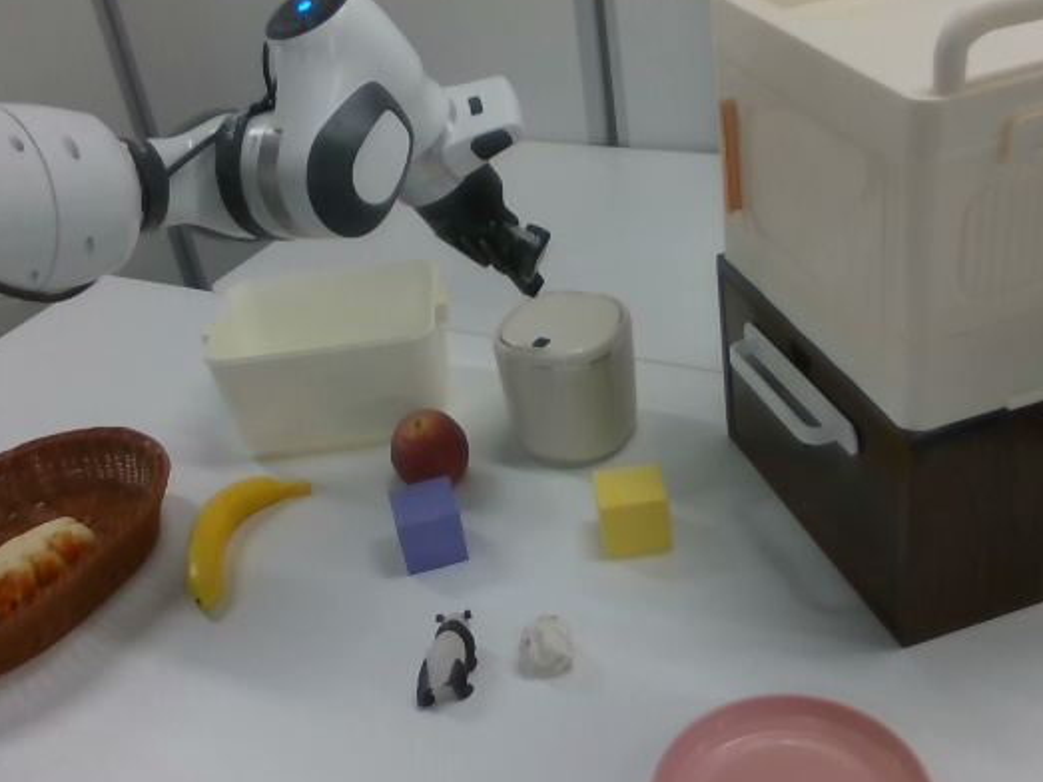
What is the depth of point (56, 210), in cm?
66.1
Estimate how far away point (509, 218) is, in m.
1.039
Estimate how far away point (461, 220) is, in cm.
100.9
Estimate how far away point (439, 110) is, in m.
0.940
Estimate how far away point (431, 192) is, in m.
0.971
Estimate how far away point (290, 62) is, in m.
0.855
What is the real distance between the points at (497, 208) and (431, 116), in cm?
11.4
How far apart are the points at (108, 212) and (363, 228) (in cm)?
23.2
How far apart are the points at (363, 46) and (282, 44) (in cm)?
5.7
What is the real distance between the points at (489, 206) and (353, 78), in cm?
18.6
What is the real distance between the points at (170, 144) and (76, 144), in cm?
21.5
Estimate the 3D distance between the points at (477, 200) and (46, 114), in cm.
39.5
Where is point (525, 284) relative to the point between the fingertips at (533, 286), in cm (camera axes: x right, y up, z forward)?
-0.7, -0.1, -2.2
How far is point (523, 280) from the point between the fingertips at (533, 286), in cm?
2.7
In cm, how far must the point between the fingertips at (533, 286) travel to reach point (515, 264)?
5.6
